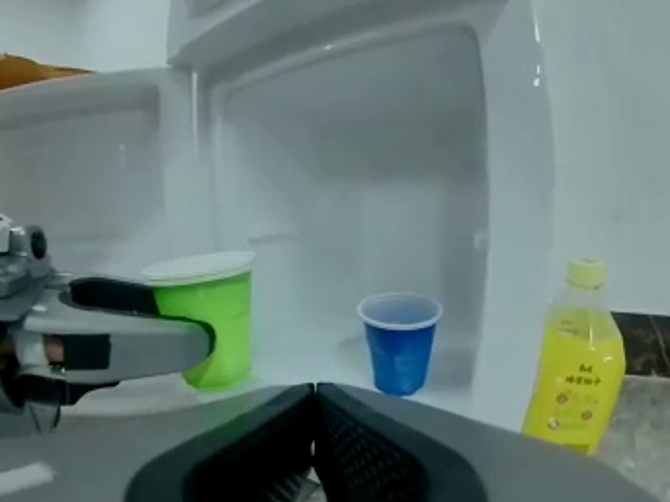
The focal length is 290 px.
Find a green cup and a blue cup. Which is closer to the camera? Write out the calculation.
Green cup: pixel (211, 290), depth ≈ 16.7 cm
Blue cup: pixel (407, 360), depth ≈ 24.3 cm
Comparison: 16.7 < 24.3
Closer to the camera: green cup
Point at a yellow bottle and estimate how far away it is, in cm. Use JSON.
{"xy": [585, 356], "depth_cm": 18.0}
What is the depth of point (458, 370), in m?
0.286
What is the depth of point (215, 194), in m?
0.288
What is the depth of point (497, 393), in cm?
18.0
